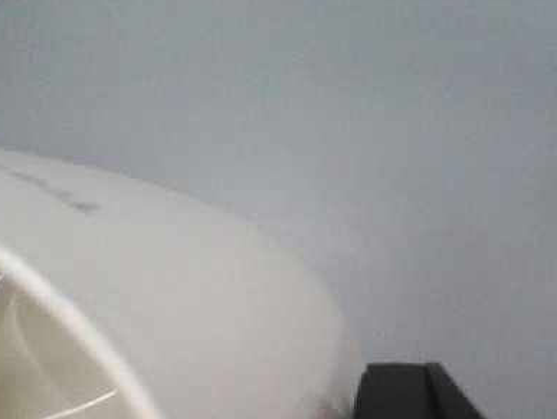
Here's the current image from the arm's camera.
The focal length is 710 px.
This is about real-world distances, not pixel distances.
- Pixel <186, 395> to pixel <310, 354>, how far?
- 3 cm
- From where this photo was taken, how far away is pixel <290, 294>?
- 12 cm
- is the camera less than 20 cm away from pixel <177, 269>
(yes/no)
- Yes
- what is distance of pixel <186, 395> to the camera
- 8 cm
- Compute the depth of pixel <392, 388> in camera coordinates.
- 10 cm
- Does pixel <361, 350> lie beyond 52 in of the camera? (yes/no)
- No
